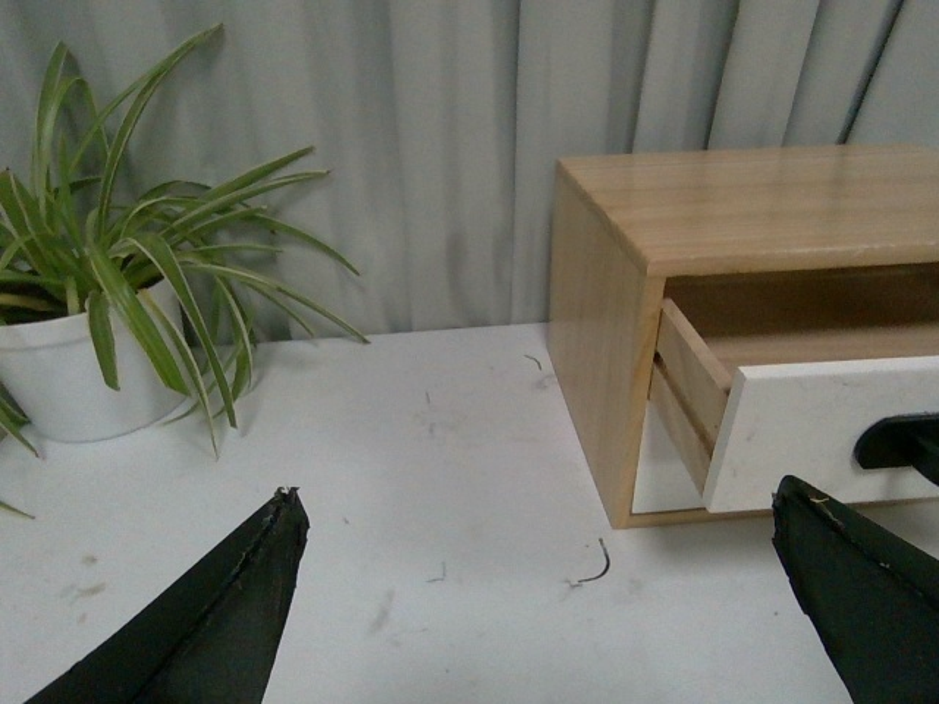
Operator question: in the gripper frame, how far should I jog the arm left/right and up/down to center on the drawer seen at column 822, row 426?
right by 0.145 meters / down by 0.082 meters
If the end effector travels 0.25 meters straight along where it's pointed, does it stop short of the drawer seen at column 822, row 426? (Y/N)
N
